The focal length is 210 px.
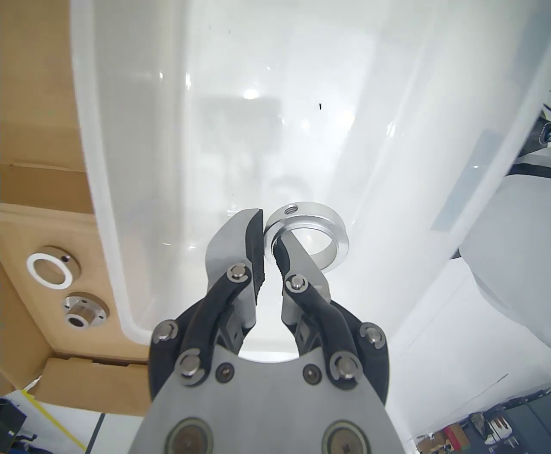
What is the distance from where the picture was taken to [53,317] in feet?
0.857

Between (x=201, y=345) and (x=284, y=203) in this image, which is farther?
(x=284, y=203)

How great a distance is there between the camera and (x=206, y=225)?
20.7 centimetres

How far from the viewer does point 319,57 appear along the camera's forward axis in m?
0.147

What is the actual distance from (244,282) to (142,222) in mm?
91

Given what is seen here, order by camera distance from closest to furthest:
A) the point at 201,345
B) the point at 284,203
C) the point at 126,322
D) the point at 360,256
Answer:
the point at 201,345 < the point at 126,322 < the point at 284,203 < the point at 360,256

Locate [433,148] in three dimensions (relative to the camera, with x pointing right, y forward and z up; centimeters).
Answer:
(15.5, 18.5, 7.6)

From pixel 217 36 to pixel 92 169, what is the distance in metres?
0.128

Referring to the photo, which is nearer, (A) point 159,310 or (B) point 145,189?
(B) point 145,189

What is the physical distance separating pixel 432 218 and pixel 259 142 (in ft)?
0.462

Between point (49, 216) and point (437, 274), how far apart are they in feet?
0.818

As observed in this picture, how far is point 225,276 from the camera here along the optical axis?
87 millimetres

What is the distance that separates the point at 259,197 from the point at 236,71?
0.101m

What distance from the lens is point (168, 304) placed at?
0.548 feet

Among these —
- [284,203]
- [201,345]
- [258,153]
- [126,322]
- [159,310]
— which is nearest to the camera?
[201,345]

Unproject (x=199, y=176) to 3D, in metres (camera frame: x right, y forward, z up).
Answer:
(-0.062, 0.184, 0.048)

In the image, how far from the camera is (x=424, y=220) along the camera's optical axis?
0.465ft

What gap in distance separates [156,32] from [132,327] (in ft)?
0.658

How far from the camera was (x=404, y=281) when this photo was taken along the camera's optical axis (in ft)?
0.491

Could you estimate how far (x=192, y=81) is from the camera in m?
0.149

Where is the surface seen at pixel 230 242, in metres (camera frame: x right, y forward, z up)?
(-0.019, 0.103, -0.006)

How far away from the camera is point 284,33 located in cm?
13.9

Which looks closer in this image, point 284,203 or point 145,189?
point 145,189
